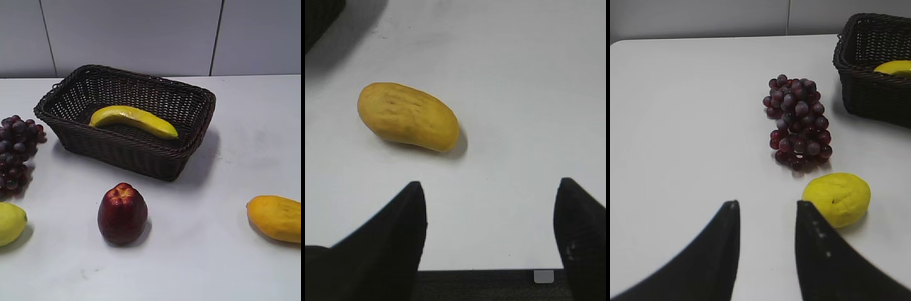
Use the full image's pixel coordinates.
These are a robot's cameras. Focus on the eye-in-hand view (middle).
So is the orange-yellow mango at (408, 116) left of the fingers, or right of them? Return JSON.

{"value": "left"}

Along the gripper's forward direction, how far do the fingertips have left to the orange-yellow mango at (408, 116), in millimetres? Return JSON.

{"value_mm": 193}

